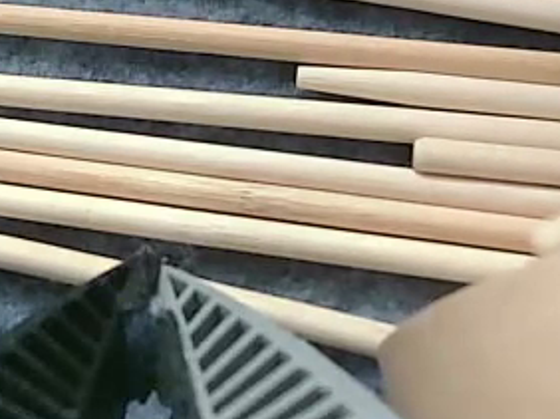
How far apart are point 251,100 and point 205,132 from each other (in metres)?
0.010

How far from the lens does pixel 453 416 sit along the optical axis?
9.8 cm

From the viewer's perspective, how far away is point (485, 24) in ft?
0.511

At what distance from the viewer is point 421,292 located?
14.9 cm

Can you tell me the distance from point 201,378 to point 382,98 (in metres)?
0.066

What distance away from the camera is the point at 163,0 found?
0.525 feet

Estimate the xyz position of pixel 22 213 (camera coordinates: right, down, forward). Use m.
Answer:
(-0.044, 0.001, 0.151)

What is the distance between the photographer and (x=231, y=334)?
0.368 ft

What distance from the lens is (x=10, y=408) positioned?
0.097 m

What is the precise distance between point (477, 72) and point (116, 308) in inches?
2.85

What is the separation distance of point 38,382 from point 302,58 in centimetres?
7.6

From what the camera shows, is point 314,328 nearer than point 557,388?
No

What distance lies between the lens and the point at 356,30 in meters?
0.157

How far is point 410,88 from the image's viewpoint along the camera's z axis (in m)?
0.151

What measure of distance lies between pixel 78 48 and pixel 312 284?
2.37 inches

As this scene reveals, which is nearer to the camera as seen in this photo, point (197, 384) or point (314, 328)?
point (197, 384)

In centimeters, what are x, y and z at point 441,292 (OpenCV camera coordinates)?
(2.6, 1.3, 14.9)

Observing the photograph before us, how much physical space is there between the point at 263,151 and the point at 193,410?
60 millimetres

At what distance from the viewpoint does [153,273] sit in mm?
135

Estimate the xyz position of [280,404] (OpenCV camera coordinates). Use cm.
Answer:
(0.0, 2.1, 9.9)
